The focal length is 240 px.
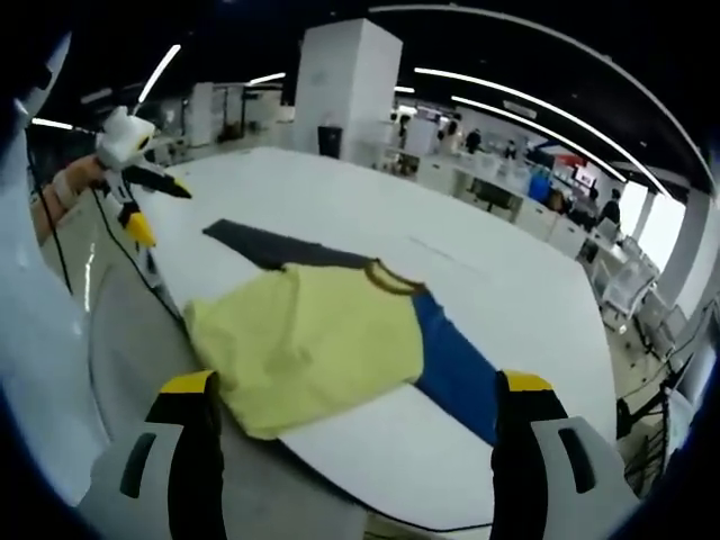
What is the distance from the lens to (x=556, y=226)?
167.2 cm

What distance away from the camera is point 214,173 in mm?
1020

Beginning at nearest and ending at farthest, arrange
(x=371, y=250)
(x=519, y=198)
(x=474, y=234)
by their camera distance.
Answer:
1. (x=371, y=250)
2. (x=474, y=234)
3. (x=519, y=198)

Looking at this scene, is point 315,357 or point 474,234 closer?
point 315,357

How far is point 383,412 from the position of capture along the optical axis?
27.0cm

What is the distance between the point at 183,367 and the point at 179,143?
20.829 feet

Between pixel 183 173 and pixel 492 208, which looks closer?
pixel 183 173

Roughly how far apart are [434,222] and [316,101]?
9.620 ft

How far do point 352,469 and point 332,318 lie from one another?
236 mm

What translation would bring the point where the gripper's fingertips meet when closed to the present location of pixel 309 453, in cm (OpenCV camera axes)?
(-6.4, 15.8, 8.5)

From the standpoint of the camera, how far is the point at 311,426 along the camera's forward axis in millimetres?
242

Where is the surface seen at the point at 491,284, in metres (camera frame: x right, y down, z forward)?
(0.342, 0.035, 0.533)

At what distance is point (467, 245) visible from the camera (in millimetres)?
684

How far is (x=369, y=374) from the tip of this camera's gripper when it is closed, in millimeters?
200

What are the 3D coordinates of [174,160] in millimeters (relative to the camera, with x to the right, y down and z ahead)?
(-4422, -2698, 4123)

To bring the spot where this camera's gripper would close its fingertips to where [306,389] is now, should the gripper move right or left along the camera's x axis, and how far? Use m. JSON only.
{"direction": "left", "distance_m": 0.072}

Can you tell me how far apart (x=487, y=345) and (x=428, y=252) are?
30.6 cm

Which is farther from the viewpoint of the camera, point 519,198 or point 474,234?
point 519,198

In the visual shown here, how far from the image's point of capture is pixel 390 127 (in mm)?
2415

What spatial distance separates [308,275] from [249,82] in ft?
27.222

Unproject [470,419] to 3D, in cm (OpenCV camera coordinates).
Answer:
(16.2, 21.0, 26.0)

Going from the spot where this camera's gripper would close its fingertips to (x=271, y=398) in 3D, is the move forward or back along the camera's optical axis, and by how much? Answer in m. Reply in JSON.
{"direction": "forward", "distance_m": 0.123}

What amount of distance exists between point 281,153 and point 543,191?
240.6 cm

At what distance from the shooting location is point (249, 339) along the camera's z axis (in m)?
0.325

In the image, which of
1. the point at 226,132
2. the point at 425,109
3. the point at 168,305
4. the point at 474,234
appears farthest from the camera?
the point at 226,132

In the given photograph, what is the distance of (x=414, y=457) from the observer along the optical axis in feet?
0.718

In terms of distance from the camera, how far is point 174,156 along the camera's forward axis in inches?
160.53
